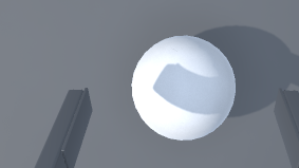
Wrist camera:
Prompt: Find the depth of the ball at (183, 88). Report lengths in centimetres.
Response: approximately 17.8 centimeters

Prompt: Verify: the point at (135, 86) has smaller depth from the camera than the point at (281, 146). Yes or no?
Response: yes

Prompt: What depth does the camera see the point at (215, 148) at? Report lengths in centimetres.
Response: approximately 25.1 centimeters

Prompt: Camera distance of the point at (167, 165)? Report lengths in centimetres.
Response: approximately 25.7 centimeters

